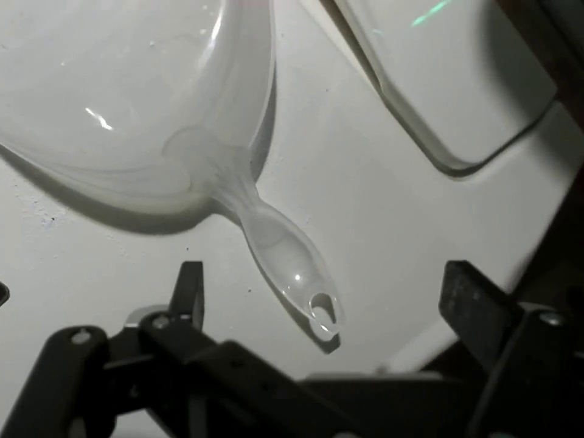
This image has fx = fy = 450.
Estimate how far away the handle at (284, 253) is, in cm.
31.2
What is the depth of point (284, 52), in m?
0.269
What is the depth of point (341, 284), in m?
0.305
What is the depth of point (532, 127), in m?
0.315
